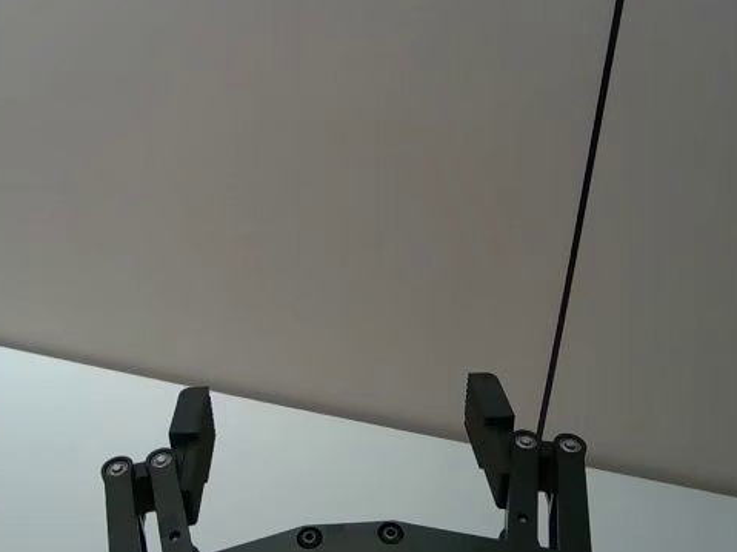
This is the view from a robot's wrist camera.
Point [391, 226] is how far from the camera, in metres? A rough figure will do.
Its depth is about 0.41 metres.
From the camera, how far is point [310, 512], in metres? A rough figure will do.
Approximately 0.40 metres.
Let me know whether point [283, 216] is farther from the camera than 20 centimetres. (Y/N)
Y
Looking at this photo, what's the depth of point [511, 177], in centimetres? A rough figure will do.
Around 37 centimetres.
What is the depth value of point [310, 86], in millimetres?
It's 382 millimetres away.
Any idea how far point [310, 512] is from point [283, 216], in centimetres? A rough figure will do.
Estimated: 20 centimetres.
